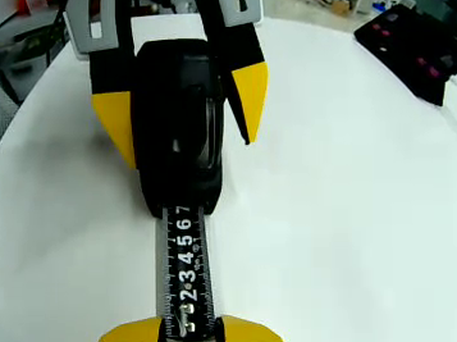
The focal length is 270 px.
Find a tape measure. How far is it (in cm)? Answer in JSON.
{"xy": [190, 318], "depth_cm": 11.4}
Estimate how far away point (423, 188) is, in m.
0.171
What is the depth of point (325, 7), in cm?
282.9
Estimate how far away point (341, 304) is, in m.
0.125
